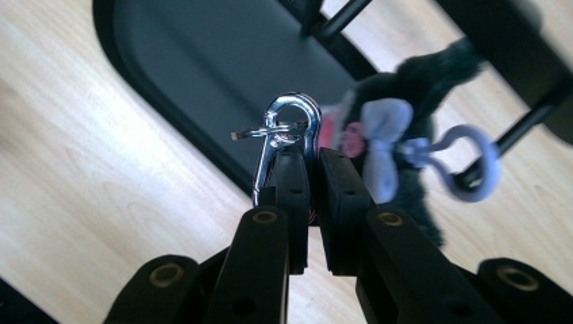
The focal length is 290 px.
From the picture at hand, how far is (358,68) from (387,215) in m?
0.224

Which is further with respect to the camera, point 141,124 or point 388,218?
point 141,124

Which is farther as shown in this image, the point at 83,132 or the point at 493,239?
the point at 493,239

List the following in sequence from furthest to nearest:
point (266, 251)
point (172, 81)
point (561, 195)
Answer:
1. point (561, 195)
2. point (172, 81)
3. point (266, 251)

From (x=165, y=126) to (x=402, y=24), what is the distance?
240 millimetres

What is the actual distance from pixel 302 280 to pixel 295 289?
0.012 m

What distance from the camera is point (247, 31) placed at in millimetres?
266

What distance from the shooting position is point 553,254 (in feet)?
0.995

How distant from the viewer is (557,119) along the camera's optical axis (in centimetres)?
9.9

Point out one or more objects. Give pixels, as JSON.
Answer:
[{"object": "plush keychain", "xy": [406, 135]}]

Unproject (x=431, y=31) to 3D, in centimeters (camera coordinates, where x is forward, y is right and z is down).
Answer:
(27.5, 13.8, -12.3)

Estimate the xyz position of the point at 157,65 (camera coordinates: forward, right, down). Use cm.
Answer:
(26.7, -11.7, -8.8)

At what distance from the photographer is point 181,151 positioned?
10.88 inches

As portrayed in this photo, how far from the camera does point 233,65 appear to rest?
26.9 cm

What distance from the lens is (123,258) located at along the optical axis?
0.285m

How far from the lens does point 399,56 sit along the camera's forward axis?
276 mm

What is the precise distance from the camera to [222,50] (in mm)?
267

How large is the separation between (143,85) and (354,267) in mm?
260
